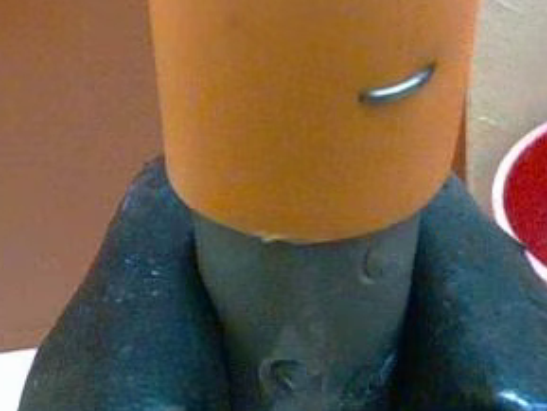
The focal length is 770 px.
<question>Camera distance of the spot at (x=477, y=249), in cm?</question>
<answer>around 7.1 cm</answer>
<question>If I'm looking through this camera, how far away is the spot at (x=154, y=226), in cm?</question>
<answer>around 7.2 cm</answer>
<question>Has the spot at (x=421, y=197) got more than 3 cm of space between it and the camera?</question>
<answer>yes</answer>
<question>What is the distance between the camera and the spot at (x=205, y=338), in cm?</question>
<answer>around 6.6 cm</answer>
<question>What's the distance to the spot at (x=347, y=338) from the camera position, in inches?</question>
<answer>around 2.7 in</answer>
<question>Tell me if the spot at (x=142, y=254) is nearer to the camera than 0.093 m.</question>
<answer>yes</answer>
